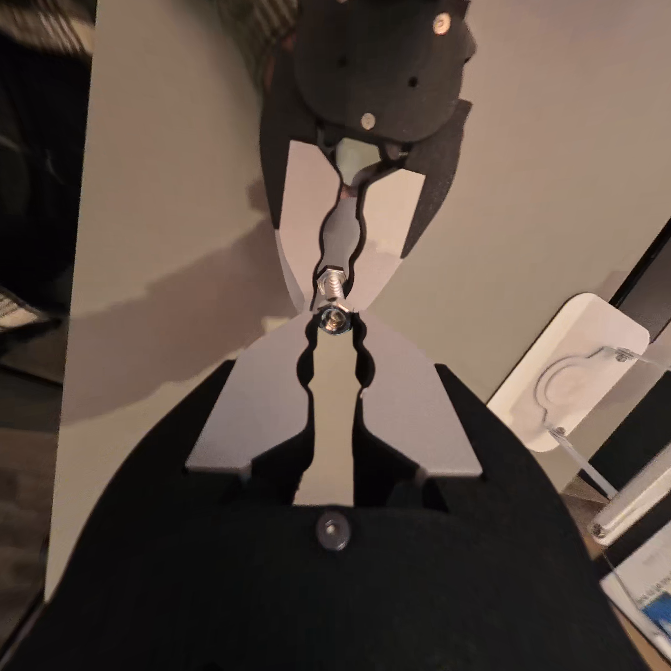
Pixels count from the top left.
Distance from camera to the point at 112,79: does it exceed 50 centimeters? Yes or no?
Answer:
No
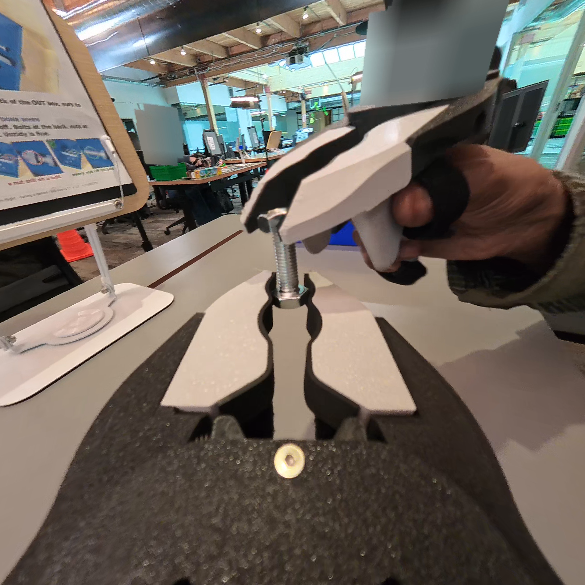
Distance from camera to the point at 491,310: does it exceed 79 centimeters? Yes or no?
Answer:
No
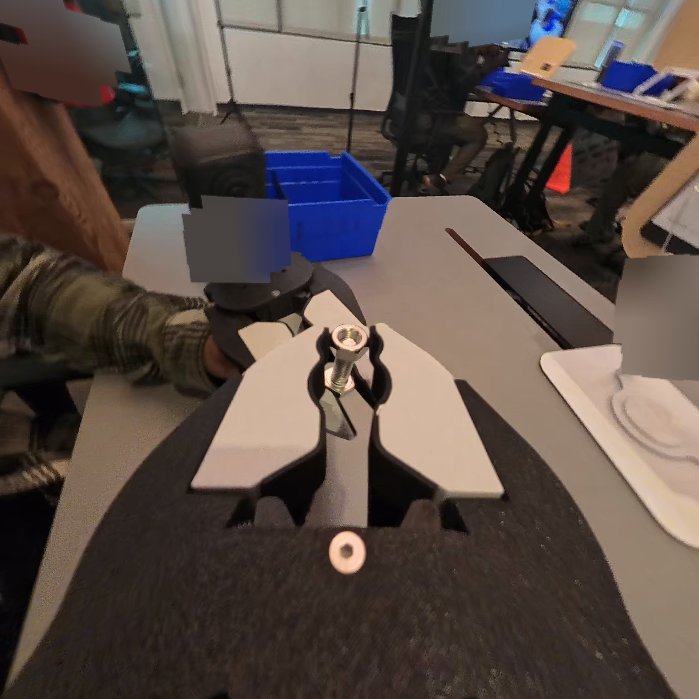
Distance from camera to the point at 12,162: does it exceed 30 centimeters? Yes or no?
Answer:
Yes
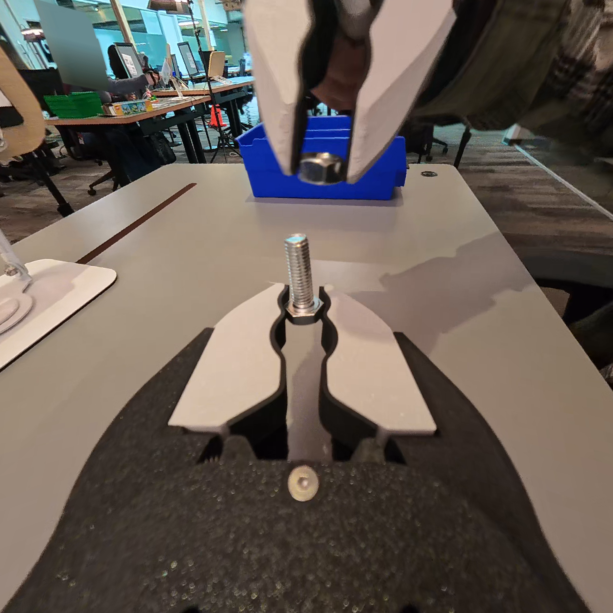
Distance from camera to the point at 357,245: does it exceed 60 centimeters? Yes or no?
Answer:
No
